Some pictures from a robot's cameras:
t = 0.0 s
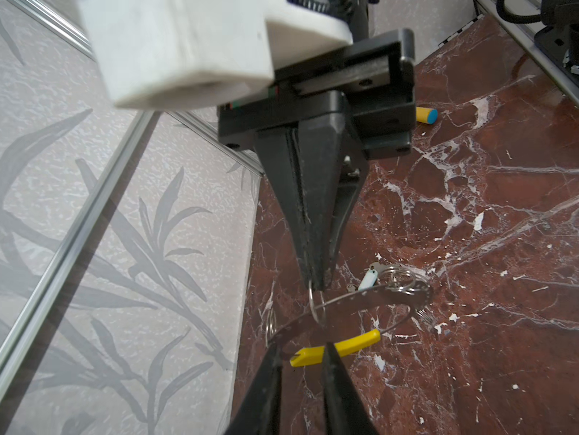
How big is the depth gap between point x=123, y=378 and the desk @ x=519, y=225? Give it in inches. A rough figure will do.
7 inches.
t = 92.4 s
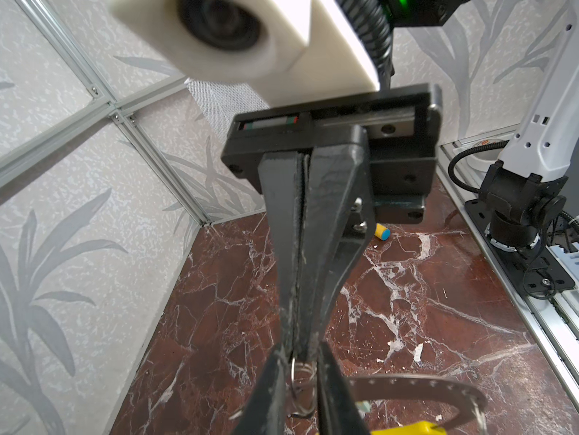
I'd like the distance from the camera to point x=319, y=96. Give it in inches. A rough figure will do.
4 inches.
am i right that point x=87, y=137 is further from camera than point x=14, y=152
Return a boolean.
True
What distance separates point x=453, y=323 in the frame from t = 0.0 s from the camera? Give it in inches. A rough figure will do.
12 inches.
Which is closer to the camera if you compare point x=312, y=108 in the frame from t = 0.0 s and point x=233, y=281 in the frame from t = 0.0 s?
Point x=312, y=108 in the frame from t = 0.0 s.
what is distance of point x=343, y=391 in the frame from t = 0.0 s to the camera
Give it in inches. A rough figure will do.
3 inches.
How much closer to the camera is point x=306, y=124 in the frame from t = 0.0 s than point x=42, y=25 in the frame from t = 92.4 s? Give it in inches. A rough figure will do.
16 inches.
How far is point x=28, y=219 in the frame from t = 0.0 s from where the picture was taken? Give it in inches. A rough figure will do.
18 inches.
